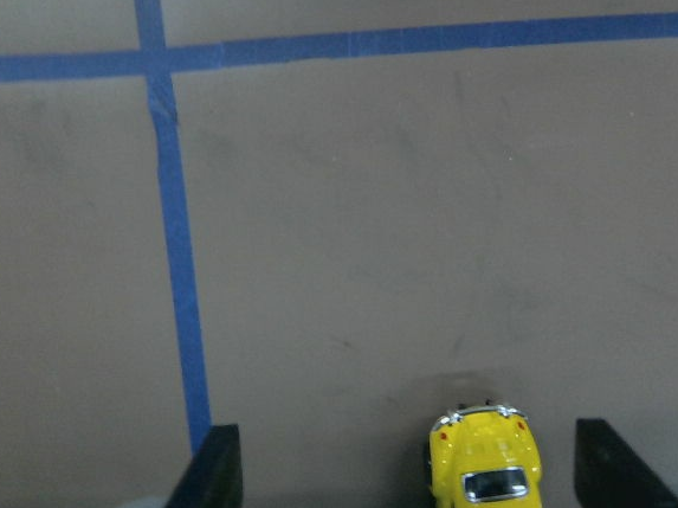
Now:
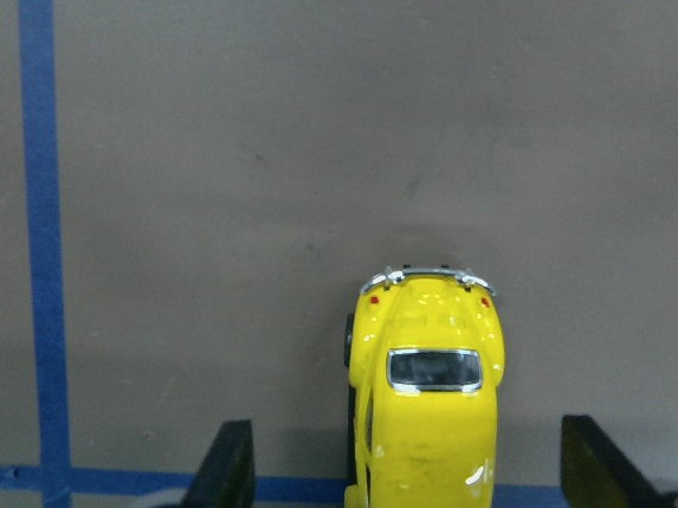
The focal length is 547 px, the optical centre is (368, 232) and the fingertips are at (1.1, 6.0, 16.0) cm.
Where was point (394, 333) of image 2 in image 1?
[462, 460]
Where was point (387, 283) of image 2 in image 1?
[451, 422]
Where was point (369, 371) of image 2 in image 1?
[448, 488]
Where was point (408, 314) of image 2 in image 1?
[470, 445]
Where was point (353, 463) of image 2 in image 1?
out of view
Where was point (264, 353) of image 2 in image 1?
[360, 476]
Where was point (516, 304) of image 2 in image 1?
[541, 420]
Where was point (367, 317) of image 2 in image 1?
[440, 449]
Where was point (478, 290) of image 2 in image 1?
[514, 417]
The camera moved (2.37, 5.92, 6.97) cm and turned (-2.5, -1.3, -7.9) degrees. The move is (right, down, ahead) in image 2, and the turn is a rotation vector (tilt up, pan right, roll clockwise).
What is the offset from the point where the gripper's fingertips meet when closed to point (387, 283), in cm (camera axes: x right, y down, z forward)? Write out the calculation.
Same point in image 1: (451, 422)
Lens distortion: small
Corrected for the turn = (451, 422) rotated by (2.5, 1.3, 7.9) degrees = (437, 407)
Shift in y = 407 − 283 = 124 px
Pixels from centre = 407 − 232 = 175 px
Depth = (focal length × move down − pixels from centre × move ahead) / shift = (547 × 5.92 − 175 × 6.97) / 124 = (3238.24 − 1219.75) / 124 = 2018.49 / 124 = 16.3 cm
Right of the camera = (x − centre x) × depth / focal length = (387 − 368) × 16.3 / 547 = 0.6 cm
Down from the camera = (y − centre y) × depth / focal length = (283 − 232) × 16.3 / 547 = 1.5 cm
Offset = (right, down, depth) − fingertips = (0.6, 1.5, 16.3) − (1.1, 6.0, 16.0) = (-0.5, -4.5, 0.3) cm
Between the fingers? no
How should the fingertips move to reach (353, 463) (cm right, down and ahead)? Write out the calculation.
Same point in image 1: out of view, so can't triangulate
Depth by eye ≈ 17.6 cm
Right of the camera = (x − centre x) × depth / focal length = (353 − 368) × 17.6 / 547 = -0.5 cm
Down from the camera = (y − centre y) × depth / focal length = (463 − 232) × 17.6 / 547 = 7.4 cm
Offset = (right, down, depth) − fingertips = (-0.5, 7.4, 17.6) − (1.1, 6.0, 16.0) = (-1.6, 1.4, 1.6) cm
Between the fingers? no
